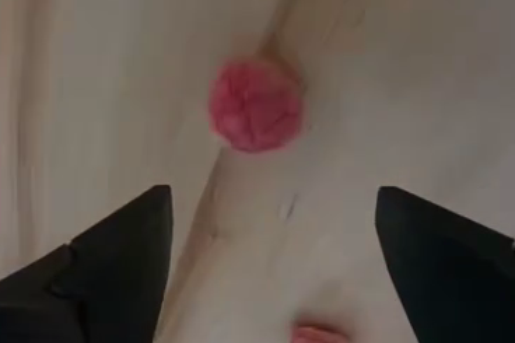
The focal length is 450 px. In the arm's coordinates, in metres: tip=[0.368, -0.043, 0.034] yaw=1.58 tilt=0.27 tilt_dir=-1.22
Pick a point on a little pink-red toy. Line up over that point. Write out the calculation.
Little pink-red toy: at (256, 94)
Spot straight below the gripper: (300, 133)
Gap right in the picture ~ -0.012 m
Gap up in the picture ~ 0.019 m
Picture right, in the arm's axes = (cos(yaw), sin(yaw)) = (cos(1.58), sin(1.58)) = (-0.009, 1.000)
Picture up, in the arm's axes = (-sin(yaw), cos(yaw)) = (-1.000, -0.009)
Move = gap right * picture right + gap up * picture up = -0.012 * (-0.009, 1.000) + 0.019 * (-1.000, -0.009) = (-0.019, -0.012) m
Target = tip + move = (0.368, -0.043) + (-0.019, -0.012) = (0.349, -0.055) m
Distance to move = sqrt((-0.019)**2 + (-0.012)**2) = 0.022 m
Already lined up (within 0.02 m)? 0.022 >= 0.02, so no
